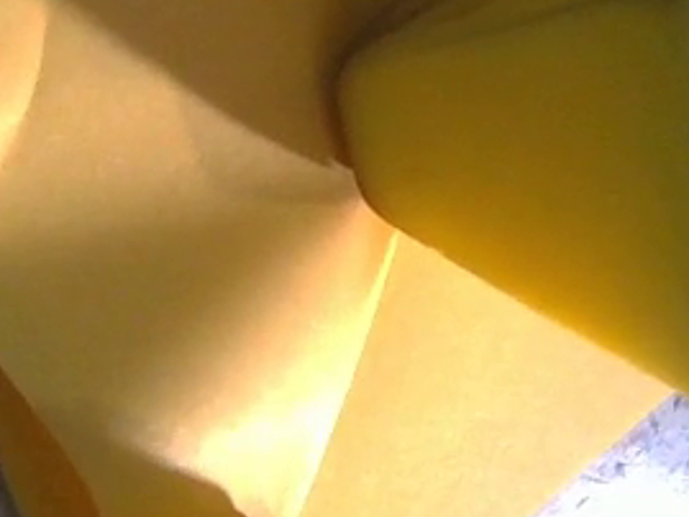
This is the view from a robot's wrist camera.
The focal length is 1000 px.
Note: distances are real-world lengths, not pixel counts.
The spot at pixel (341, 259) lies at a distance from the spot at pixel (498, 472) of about 4.0 cm.
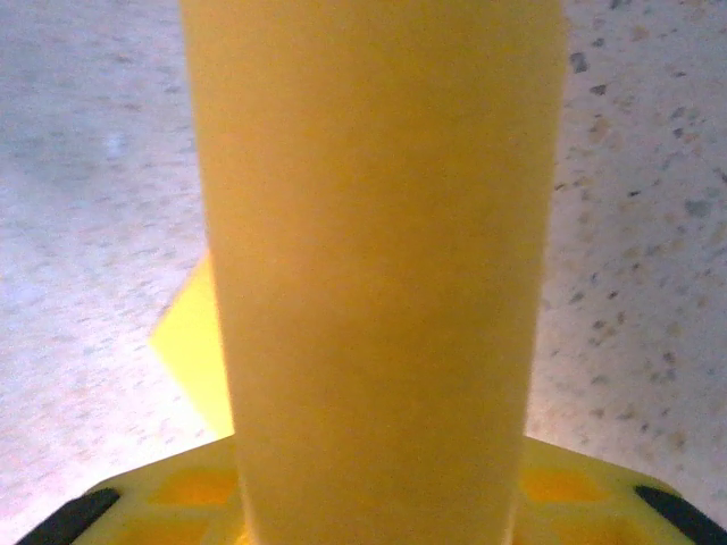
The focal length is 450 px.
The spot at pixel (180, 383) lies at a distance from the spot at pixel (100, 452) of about 7.8 cm.
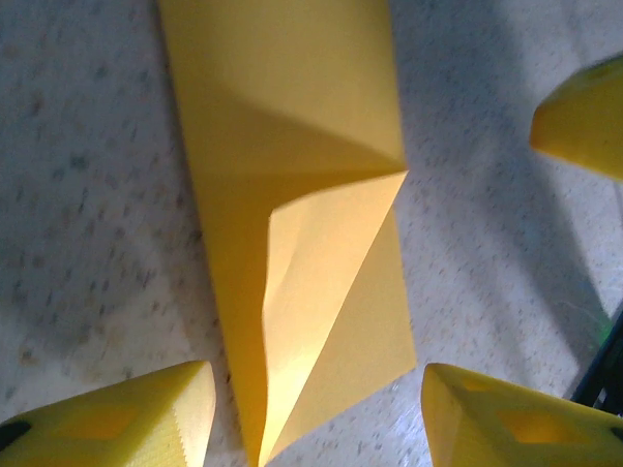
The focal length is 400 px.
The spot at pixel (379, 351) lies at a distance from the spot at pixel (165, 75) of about 13.7 cm.
